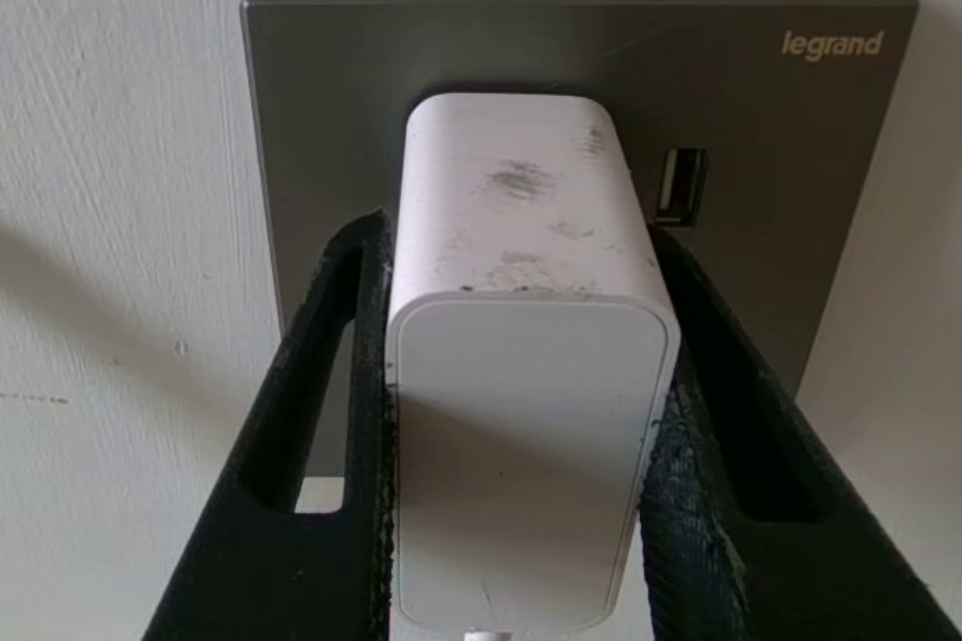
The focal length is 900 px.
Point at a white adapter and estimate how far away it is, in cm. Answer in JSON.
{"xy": [529, 369], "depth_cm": 9.5}
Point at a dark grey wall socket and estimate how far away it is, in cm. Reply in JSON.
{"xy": [786, 132], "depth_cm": 12.5}
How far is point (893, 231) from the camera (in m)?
0.142
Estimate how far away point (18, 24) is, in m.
0.130
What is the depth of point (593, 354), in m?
0.094
